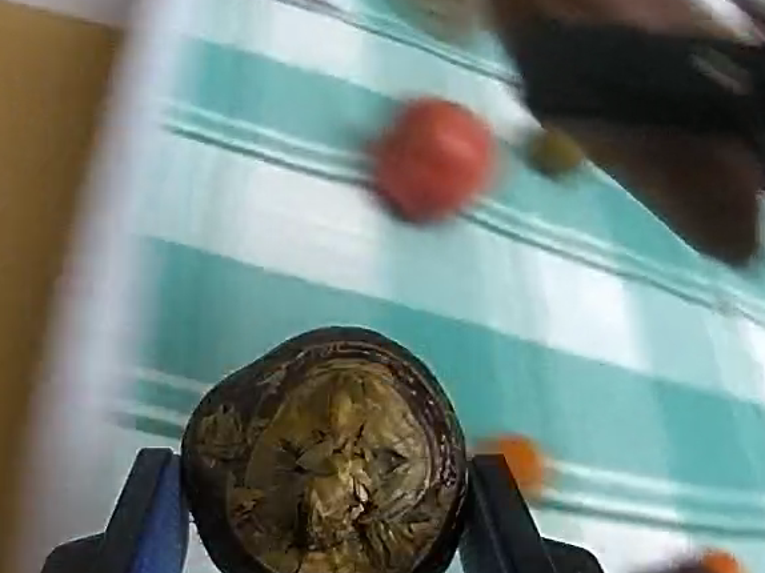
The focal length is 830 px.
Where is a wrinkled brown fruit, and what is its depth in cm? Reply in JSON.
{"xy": [324, 465], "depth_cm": 10.7}
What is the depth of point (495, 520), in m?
0.10
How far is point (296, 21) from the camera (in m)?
0.55
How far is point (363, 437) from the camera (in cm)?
10.9
